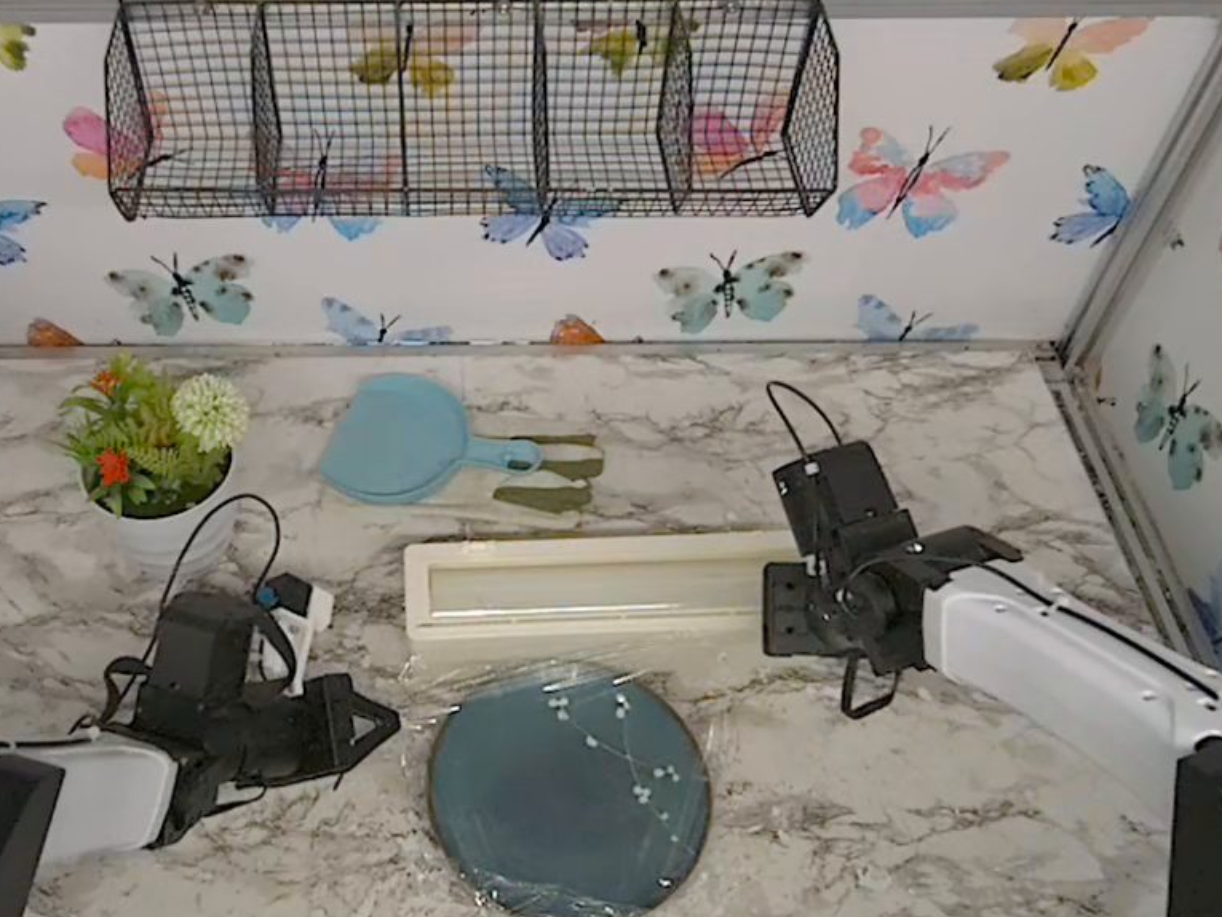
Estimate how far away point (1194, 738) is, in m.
0.49
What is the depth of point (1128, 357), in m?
1.20
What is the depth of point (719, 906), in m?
0.88
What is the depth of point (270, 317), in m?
1.24
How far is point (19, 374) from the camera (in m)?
1.22
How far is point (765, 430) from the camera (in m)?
1.17
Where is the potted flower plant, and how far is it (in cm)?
(157, 459), 90.4 cm
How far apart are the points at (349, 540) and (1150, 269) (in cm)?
80.9
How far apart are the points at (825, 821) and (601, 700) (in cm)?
19.0
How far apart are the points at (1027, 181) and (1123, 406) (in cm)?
26.0
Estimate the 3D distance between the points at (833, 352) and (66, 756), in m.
0.92
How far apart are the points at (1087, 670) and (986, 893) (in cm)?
41.1
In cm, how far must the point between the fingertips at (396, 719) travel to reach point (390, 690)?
6.7
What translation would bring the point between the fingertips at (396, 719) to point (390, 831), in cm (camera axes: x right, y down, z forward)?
-0.4, 8.3, -1.1
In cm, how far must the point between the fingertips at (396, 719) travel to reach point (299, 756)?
11.2
